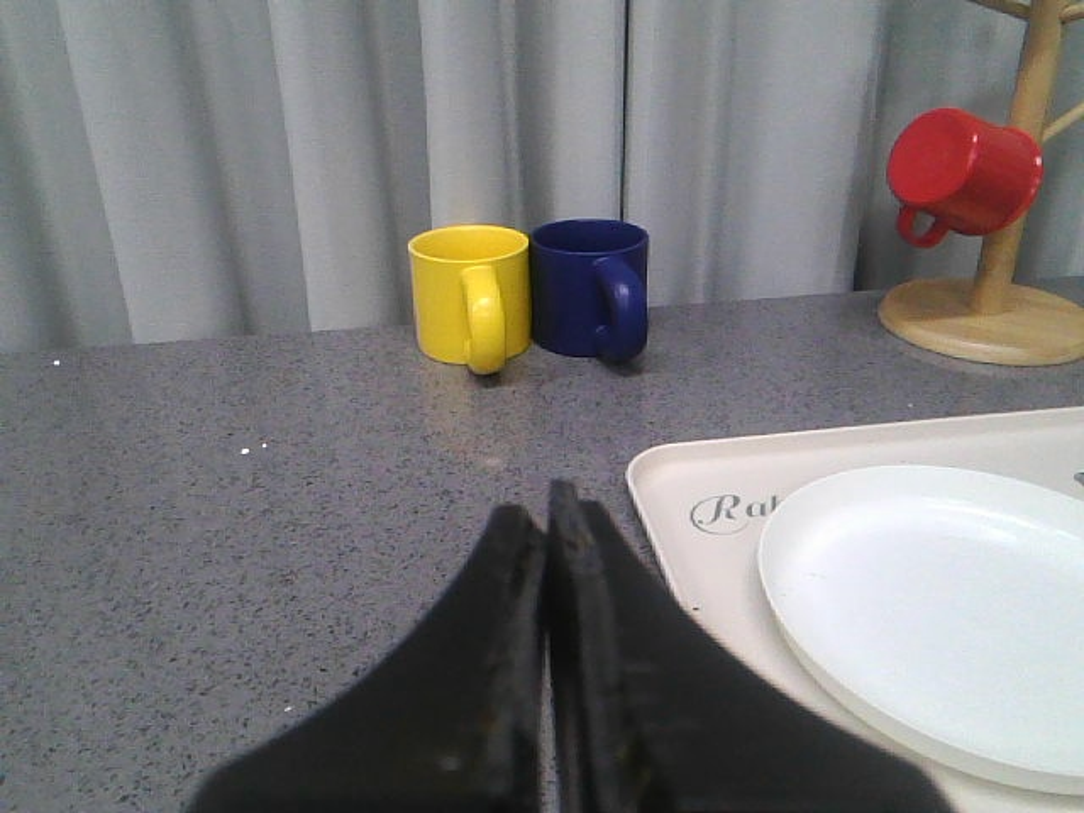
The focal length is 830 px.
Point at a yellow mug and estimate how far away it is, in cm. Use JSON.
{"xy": [468, 270], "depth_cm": 56.7}
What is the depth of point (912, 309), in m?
0.648
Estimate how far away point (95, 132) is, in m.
0.584
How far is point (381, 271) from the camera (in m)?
0.673
